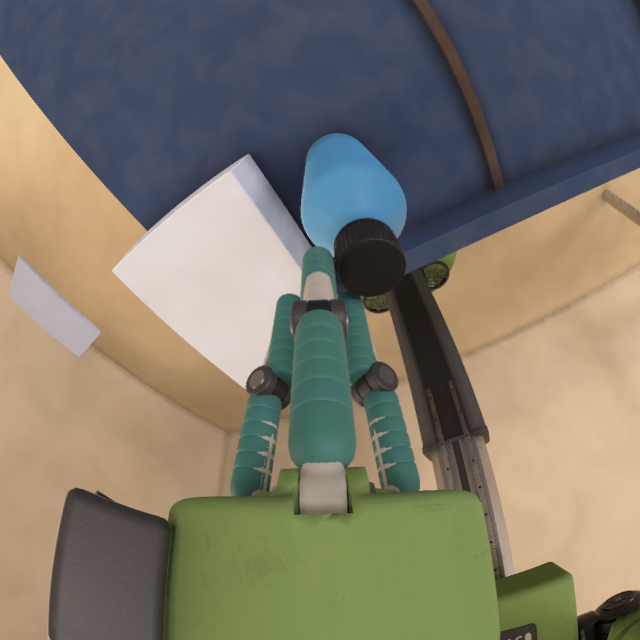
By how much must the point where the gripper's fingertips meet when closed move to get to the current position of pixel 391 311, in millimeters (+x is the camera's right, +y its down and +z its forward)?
(232, -20, 778)

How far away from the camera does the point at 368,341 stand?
0.120m

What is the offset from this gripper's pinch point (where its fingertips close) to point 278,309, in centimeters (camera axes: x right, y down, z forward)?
(-1.9, 0.3, 0.3)

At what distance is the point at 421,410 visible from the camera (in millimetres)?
634

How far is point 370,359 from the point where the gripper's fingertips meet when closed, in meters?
0.037

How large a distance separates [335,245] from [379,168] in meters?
0.062

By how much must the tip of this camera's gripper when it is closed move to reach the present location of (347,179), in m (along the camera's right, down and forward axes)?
(0.015, -0.069, 0.011)

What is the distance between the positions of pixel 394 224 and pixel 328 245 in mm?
40

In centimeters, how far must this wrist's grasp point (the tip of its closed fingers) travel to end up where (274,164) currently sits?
22.9

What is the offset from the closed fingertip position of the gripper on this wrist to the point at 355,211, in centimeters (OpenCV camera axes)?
(1.8, -4.8, 0.7)

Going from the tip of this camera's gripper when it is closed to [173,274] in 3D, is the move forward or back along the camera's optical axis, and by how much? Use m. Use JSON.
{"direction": "forward", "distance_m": 0.154}

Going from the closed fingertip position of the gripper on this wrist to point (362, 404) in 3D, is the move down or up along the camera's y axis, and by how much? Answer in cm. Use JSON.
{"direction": "down", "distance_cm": 4.2}

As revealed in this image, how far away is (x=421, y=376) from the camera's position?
0.688 metres

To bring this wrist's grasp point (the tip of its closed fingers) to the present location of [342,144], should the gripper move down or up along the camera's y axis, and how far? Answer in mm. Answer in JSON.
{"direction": "up", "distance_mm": 130}

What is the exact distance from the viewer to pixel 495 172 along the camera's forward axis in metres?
0.270

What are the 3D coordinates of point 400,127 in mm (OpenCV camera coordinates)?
(87, -208, 253)

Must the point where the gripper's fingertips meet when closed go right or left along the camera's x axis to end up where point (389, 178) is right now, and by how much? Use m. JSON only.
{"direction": "right", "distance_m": 0.041}

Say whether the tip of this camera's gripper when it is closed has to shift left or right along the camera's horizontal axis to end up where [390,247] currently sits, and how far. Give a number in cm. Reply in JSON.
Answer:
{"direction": "right", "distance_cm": 3.0}

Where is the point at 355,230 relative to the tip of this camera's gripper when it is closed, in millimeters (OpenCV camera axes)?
(16, -32, -10)

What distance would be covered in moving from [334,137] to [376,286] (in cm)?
18.6
